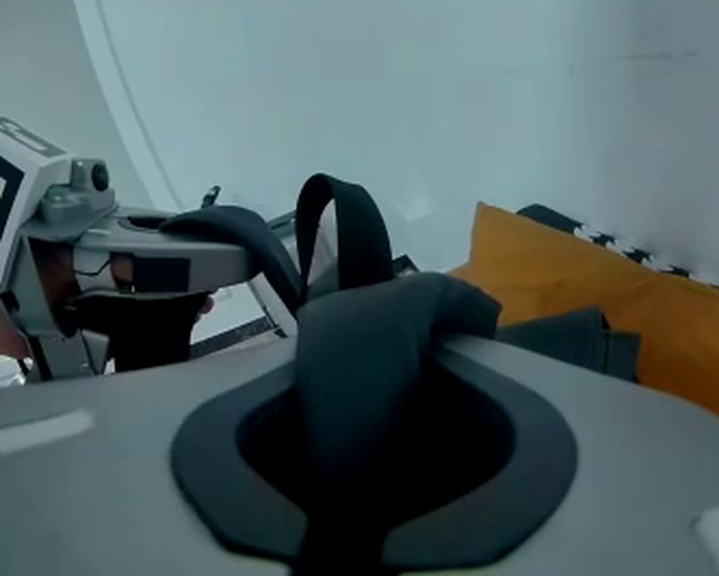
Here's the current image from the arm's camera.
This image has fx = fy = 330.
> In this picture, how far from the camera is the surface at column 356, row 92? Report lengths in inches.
47.3 in
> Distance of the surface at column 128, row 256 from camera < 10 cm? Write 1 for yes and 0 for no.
0
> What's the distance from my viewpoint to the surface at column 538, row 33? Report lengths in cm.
36.5 cm
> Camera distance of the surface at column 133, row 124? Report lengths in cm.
110.9 cm
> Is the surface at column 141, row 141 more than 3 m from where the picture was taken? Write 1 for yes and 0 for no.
0
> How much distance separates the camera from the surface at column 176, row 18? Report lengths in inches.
35.7 in
